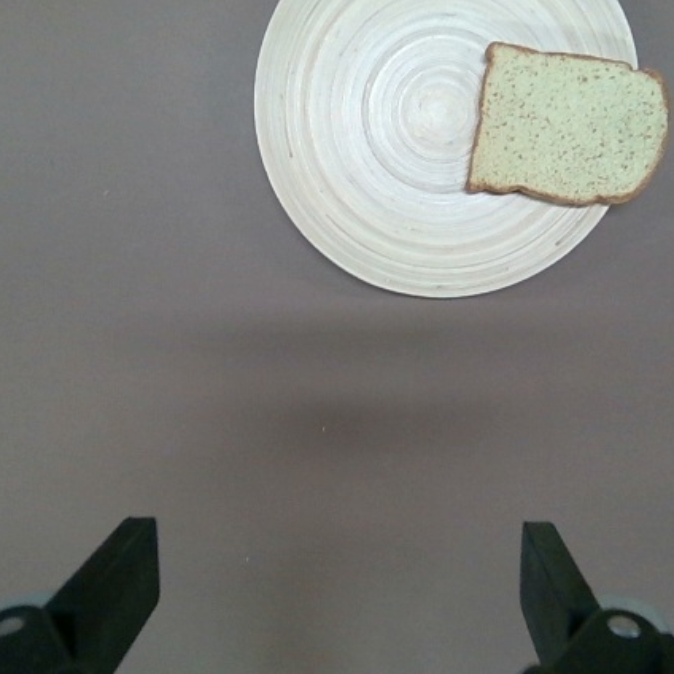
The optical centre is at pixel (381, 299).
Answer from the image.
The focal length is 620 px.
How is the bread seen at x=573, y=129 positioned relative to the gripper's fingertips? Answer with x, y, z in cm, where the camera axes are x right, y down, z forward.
15.7, -19.3, 30.8

